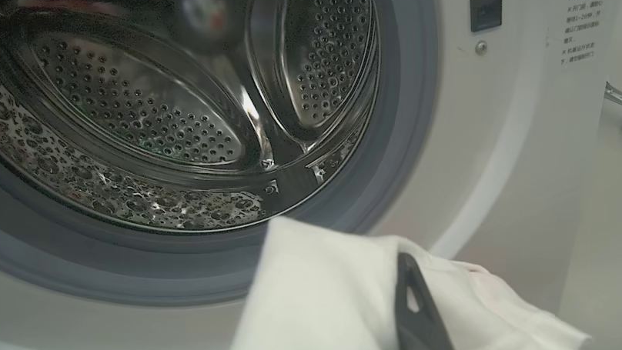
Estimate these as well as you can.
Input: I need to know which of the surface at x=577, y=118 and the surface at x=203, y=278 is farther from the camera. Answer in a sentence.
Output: The surface at x=203, y=278 is the farther one.
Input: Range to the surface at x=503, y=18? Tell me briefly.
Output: 0.234 meters.
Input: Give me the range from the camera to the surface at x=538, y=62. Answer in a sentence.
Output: That's 0.246 meters.
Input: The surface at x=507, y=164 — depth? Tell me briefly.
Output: 0.288 meters.
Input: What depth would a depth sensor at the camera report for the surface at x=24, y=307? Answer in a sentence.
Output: The camera is 0.297 meters from the surface at x=24, y=307.
